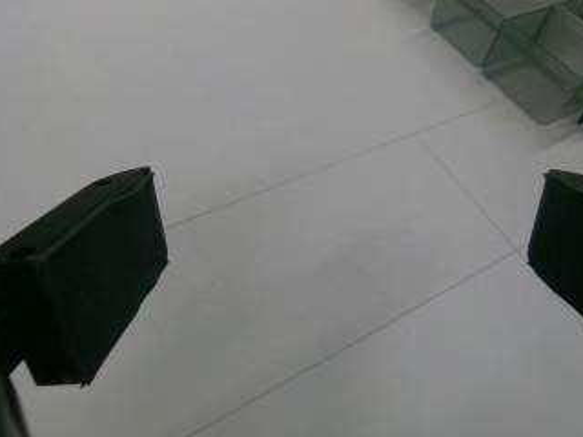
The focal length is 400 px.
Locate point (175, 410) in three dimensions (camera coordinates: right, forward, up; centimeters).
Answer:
(-4.4, 15.3, -7.4)

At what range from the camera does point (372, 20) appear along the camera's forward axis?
11.94 inches

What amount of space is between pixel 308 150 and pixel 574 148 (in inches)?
6.64

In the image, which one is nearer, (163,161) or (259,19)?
(163,161)

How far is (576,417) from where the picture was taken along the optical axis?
0.154 metres

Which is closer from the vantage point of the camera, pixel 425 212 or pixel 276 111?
pixel 425 212

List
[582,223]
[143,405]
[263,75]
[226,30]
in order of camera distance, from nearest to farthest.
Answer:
[582,223] < [143,405] < [263,75] < [226,30]

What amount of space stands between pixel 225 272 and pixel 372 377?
0.080 meters

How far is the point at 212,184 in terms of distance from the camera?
0.695 ft

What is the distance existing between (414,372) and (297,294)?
0.060 m

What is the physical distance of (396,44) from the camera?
287mm

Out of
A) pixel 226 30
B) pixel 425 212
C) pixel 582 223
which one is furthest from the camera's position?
pixel 226 30

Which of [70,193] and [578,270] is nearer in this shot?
[578,270]

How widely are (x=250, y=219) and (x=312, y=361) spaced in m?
0.076

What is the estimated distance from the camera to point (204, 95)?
24.9 cm

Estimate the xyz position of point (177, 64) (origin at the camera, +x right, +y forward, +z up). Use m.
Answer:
(-0.074, 0.264, 0.101)

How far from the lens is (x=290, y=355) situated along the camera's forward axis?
16.6 cm

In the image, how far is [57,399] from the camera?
154 millimetres

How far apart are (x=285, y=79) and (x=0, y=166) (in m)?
0.167

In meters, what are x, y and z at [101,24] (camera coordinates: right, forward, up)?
(-0.133, 0.284, 0.136)

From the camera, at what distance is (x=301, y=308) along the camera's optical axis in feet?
0.580

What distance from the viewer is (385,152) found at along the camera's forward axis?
0.230m

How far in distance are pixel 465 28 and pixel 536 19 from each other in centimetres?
4.5
